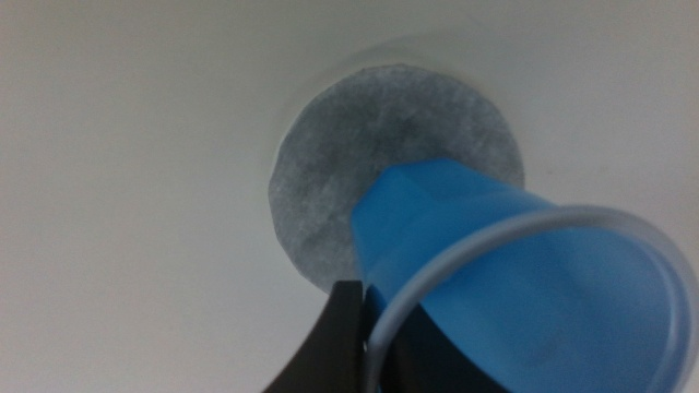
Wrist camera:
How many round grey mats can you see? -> One
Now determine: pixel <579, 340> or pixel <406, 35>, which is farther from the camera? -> Pixel <579, 340>.
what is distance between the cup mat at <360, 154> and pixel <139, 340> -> 0.108 m.
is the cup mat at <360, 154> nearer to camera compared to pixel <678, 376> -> Yes.
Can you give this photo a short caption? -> Blue cup above a round grey mat
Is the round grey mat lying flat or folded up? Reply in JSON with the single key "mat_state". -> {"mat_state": "flat"}
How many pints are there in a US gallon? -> 8 pints
